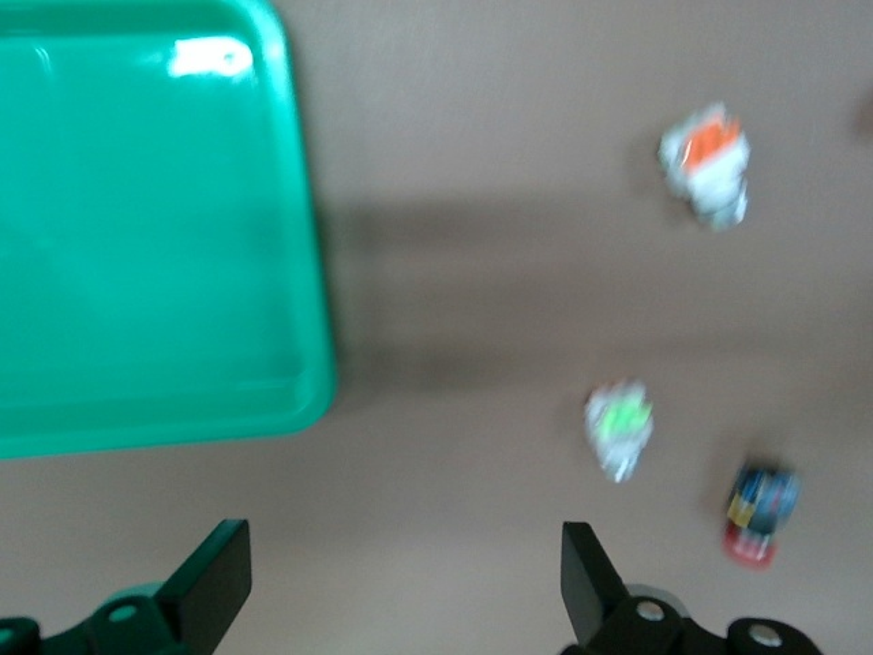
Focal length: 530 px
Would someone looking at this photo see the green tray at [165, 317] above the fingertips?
Yes.
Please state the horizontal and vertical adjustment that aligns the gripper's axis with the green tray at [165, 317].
Left 6.8 inches / up 2.2 inches.
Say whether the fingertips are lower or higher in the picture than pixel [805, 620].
Higher.
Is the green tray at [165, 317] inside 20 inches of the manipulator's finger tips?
Yes.
